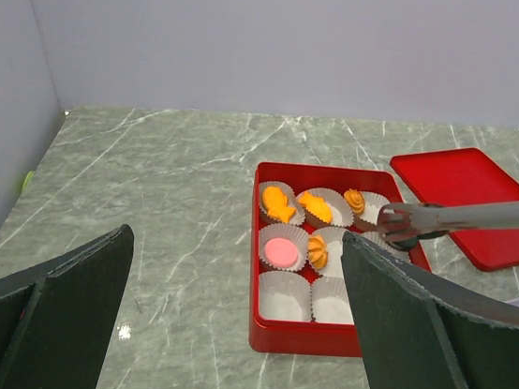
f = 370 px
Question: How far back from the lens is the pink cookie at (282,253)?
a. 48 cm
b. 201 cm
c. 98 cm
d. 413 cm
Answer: a

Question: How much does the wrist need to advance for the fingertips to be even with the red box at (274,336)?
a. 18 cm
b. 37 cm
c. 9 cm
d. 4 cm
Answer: d

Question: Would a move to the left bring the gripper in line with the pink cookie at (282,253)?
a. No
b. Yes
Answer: a

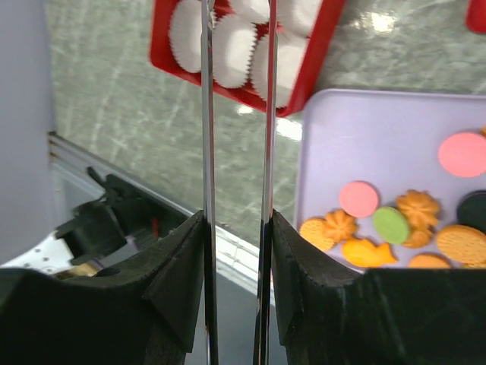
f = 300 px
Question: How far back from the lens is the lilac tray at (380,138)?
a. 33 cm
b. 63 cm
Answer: a

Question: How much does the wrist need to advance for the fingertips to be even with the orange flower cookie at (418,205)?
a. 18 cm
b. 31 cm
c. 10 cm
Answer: c

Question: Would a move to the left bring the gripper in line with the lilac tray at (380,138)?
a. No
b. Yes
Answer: a

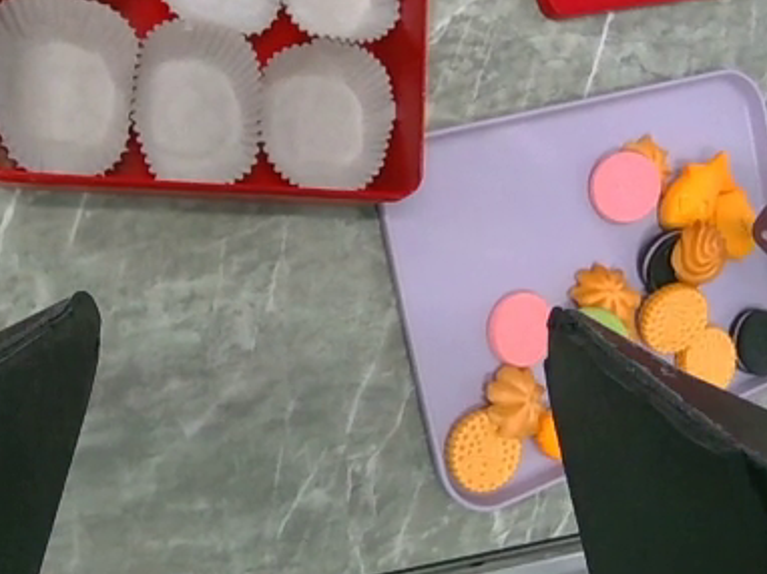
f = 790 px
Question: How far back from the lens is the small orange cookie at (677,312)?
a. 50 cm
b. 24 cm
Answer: a

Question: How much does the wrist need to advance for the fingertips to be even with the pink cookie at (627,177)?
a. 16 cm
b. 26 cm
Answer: b

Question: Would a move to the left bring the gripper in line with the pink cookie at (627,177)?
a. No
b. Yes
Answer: a

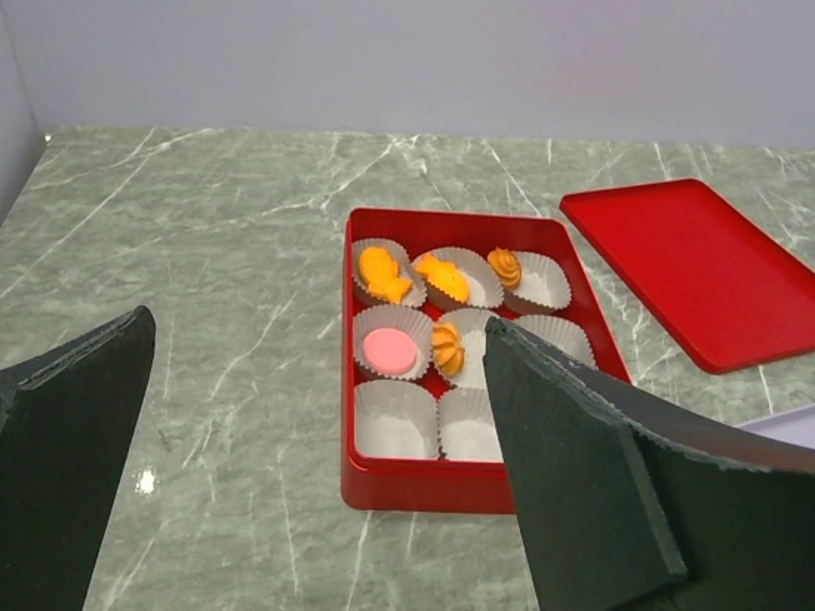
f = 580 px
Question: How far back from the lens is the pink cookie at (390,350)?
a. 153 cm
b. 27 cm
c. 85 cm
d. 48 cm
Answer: d

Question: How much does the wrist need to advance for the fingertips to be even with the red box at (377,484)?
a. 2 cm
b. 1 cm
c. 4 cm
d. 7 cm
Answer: c

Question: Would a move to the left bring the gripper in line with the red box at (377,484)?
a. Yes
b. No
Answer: b

